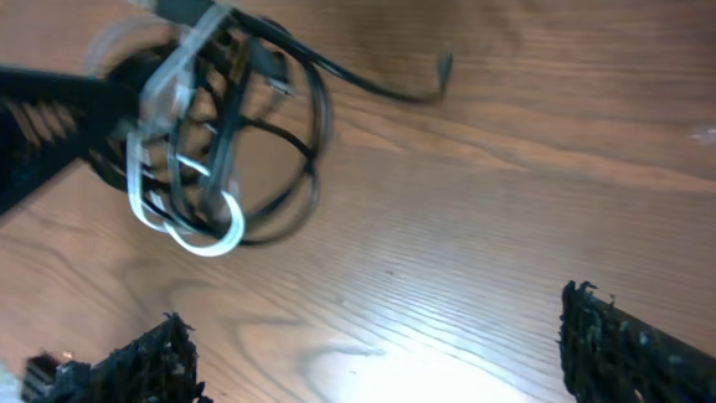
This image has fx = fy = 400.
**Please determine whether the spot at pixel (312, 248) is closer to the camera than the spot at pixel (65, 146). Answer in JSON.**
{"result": false}

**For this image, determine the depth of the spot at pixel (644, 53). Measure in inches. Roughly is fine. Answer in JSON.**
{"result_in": 11}

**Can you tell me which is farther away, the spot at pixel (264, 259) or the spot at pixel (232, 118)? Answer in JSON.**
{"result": "spot at pixel (264, 259)"}

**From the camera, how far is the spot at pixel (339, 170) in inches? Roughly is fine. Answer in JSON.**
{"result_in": 15}

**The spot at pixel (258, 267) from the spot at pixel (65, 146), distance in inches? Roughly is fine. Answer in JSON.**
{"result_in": 11}

